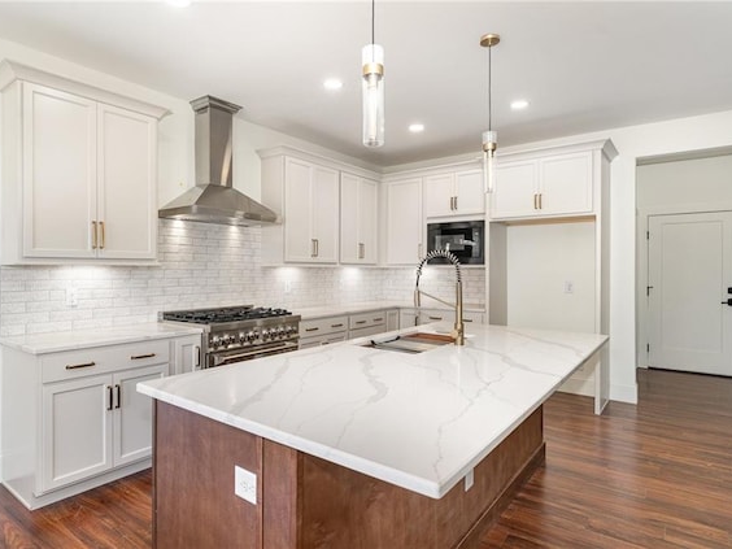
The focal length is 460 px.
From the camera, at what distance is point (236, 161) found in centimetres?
418

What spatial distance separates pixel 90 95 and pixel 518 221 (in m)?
3.89

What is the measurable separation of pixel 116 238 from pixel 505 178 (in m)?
3.60

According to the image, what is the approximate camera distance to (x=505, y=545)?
2.20m

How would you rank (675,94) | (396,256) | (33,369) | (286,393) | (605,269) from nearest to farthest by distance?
(286,393) < (33,369) < (675,94) < (605,269) < (396,256)

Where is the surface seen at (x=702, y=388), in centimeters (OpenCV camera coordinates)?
(367, 125, 508)

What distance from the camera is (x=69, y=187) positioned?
2771 mm

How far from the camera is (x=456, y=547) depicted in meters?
2.02

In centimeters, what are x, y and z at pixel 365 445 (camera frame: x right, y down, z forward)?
(0, 41, 109)

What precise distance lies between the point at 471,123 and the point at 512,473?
3092 millimetres

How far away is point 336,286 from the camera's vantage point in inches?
213

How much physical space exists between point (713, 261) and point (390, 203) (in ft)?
13.1

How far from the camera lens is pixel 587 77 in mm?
3332

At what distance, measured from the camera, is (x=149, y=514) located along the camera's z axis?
240 centimetres

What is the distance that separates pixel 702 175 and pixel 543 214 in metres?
2.70

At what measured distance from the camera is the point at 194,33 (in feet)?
8.78

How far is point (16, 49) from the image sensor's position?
9.15 ft

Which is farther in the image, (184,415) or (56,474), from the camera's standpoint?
(56,474)

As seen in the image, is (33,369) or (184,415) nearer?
(184,415)

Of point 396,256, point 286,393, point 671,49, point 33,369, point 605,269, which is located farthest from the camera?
point 396,256

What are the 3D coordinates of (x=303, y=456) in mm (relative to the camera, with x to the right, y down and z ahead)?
(-177, 509, 1273)

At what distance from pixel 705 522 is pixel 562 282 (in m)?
2.81
